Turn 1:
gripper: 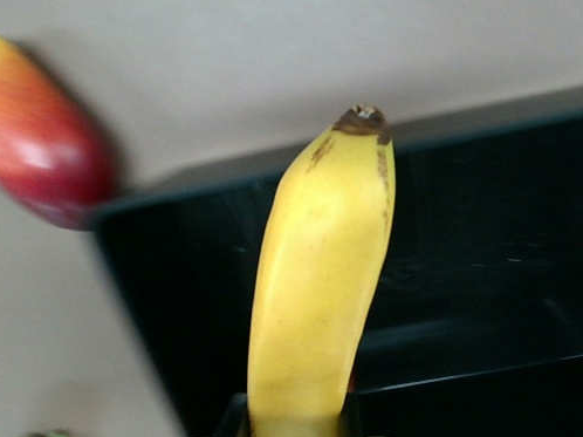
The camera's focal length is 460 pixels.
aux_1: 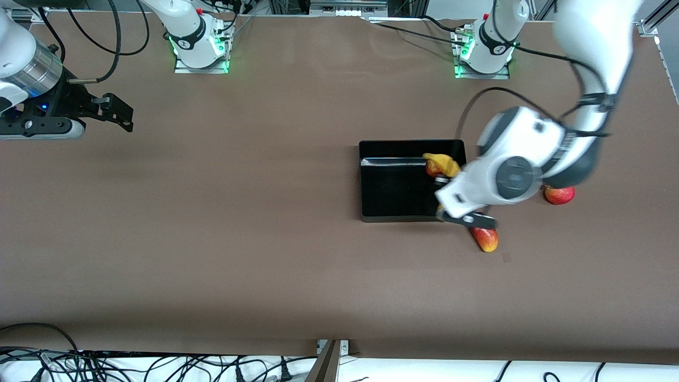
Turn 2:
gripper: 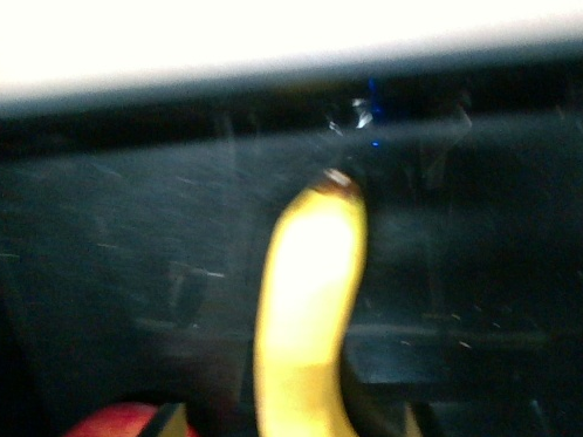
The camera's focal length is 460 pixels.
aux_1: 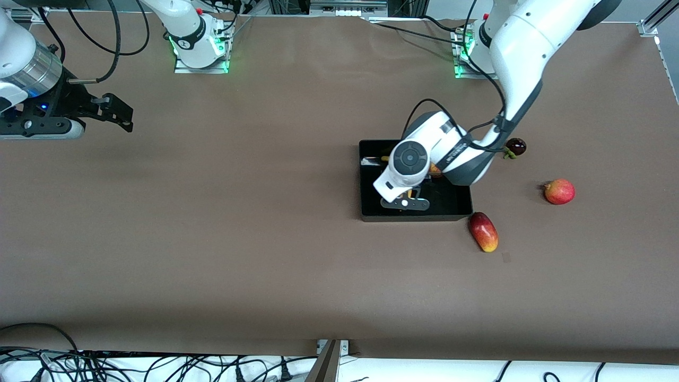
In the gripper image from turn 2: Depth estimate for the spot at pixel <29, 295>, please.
Looks like 24.1 cm.

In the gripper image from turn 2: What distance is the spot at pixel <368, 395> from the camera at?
It's roughly 22.0 cm from the lens.

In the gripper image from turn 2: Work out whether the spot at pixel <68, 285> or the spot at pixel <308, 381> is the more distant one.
Probably the spot at pixel <68, 285>.

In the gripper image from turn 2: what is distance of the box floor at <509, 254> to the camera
It's 18.6 cm away.

